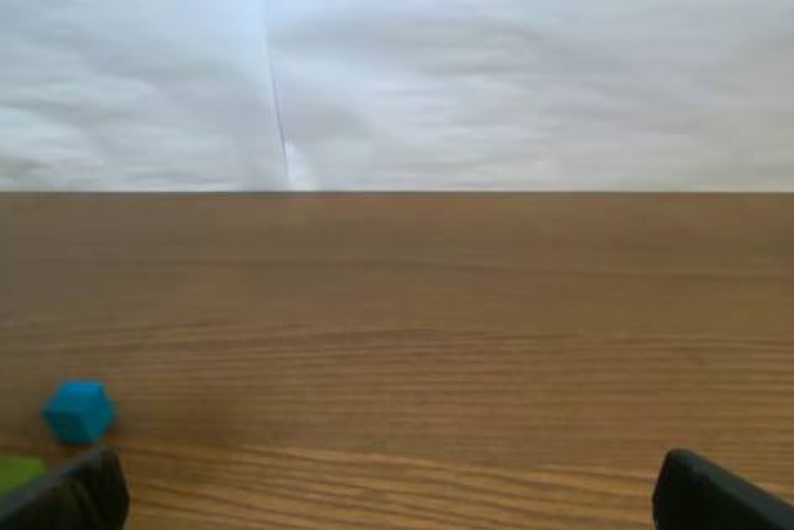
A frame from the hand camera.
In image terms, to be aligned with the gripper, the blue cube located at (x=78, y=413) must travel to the right.
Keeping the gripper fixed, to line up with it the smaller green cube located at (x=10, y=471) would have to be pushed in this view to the right.
